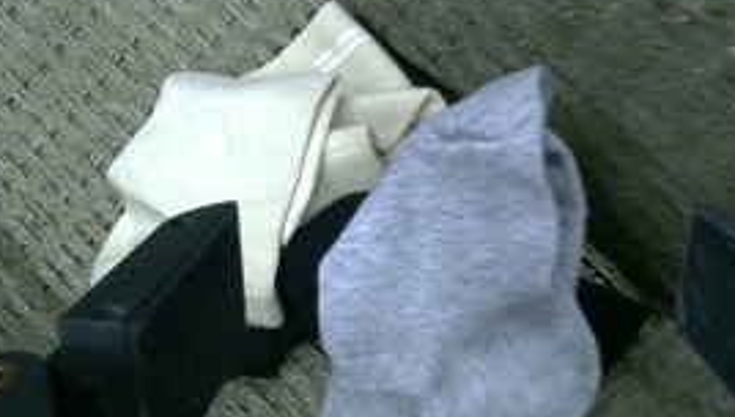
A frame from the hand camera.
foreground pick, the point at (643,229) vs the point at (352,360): The point at (352,360).
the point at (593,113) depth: 22.8 centimetres.
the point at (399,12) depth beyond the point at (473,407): 4.8 centimetres.
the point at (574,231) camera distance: 19.0 centimetres.
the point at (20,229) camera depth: 26.1 centimetres.
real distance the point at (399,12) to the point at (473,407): 15.5 centimetres.
